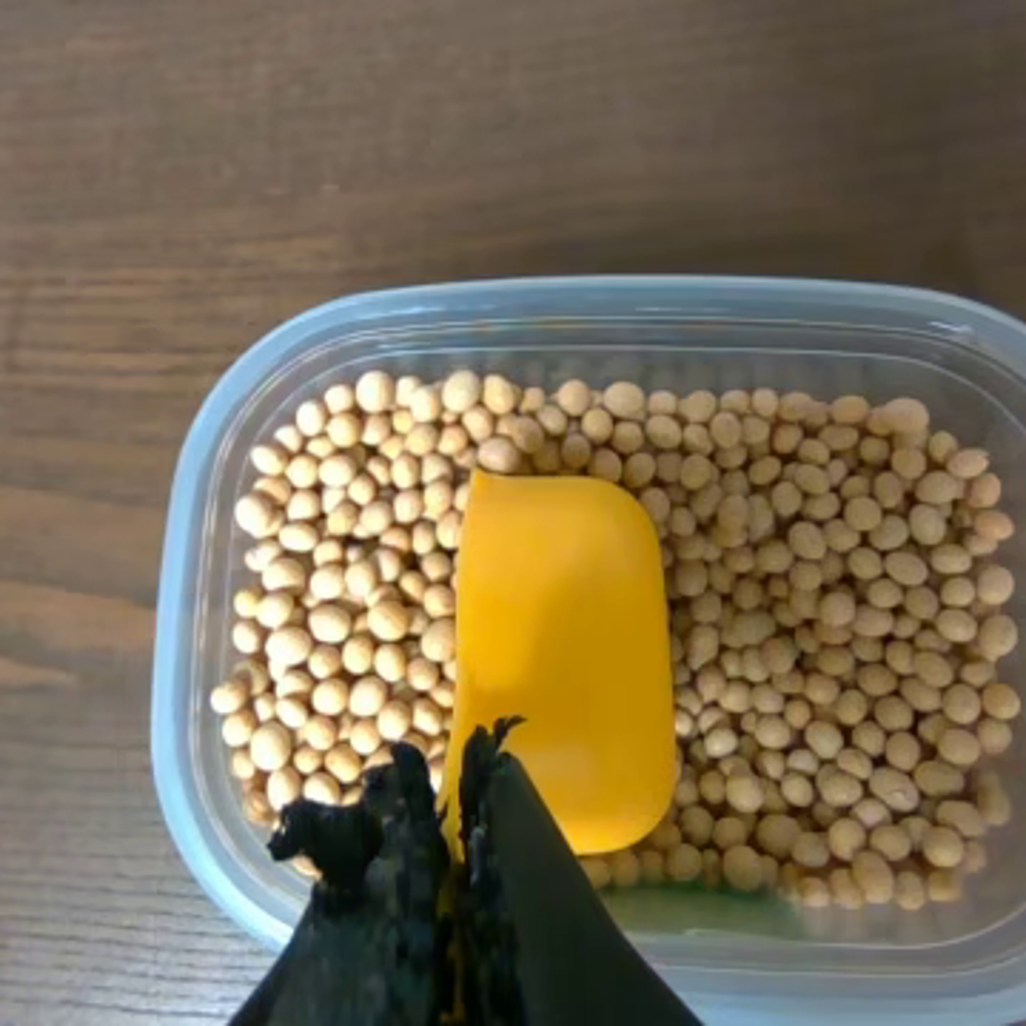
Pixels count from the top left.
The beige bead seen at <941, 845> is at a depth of 15.5 cm.
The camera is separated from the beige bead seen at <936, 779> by 16.2 cm.
